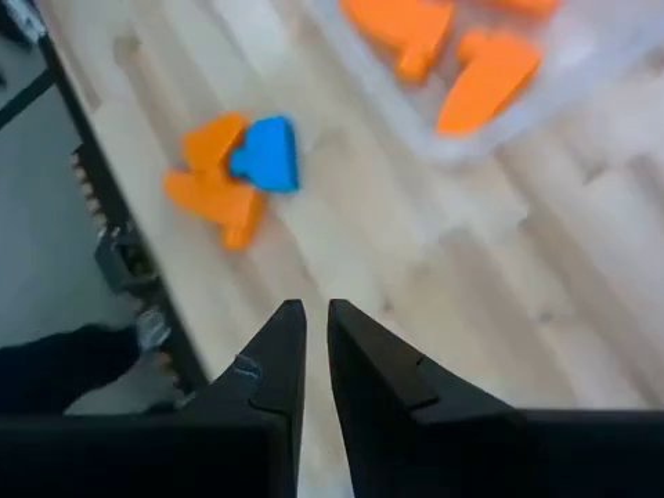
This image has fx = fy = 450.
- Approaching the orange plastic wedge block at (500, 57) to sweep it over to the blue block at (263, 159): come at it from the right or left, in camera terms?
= right
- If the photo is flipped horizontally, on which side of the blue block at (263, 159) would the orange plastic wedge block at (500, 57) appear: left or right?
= left
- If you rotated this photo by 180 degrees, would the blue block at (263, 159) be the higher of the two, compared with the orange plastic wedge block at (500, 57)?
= yes
